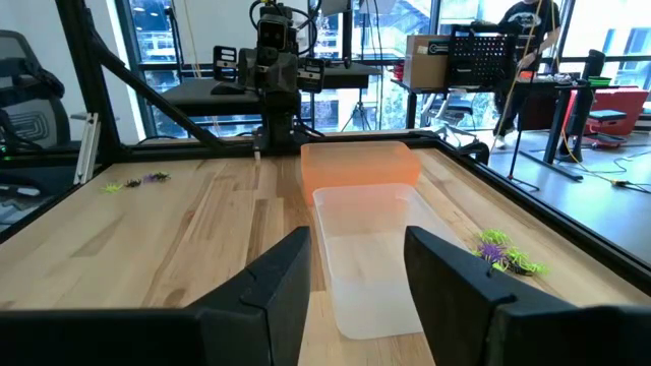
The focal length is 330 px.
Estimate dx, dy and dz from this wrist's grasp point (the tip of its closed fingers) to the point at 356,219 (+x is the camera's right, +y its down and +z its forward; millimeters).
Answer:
(25, 32, 359)

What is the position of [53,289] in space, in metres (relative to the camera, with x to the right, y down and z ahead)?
(-0.291, 0.111, 0.341)

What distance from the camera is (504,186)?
554mm

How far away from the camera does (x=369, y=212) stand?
0.488 meters

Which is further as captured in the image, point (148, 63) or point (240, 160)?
point (148, 63)

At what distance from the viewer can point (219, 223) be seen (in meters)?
0.467

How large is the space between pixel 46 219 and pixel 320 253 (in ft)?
1.364

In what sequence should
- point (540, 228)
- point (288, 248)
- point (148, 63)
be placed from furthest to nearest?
point (148, 63) > point (540, 228) > point (288, 248)

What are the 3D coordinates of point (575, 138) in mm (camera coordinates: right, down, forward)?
(2360, -432, 3168)

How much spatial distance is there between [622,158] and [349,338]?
13.693ft

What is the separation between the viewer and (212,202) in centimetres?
52.8

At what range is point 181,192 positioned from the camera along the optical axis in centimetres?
56.2

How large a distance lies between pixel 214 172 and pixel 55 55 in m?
3.314

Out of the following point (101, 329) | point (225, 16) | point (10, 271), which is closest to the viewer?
point (101, 329)

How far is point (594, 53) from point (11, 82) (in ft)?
12.902

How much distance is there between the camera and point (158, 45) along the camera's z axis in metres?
3.351

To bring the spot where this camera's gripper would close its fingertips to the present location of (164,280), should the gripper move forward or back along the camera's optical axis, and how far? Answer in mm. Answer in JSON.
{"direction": "forward", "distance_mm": 246}

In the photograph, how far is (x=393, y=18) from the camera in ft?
11.532

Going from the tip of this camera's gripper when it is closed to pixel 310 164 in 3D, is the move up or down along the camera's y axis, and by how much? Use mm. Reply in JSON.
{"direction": "up", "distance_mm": 53}

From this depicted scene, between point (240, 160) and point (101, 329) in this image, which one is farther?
point (240, 160)

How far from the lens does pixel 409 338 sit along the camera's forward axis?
0.935 ft

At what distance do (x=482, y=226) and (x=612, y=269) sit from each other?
14.4cm

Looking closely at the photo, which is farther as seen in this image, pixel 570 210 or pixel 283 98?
pixel 570 210

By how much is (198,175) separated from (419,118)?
2571 millimetres

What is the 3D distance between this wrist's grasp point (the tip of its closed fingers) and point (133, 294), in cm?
32.5

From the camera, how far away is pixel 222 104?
1.089m

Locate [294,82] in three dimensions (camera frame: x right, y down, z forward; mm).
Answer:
(-61, -166, 544)
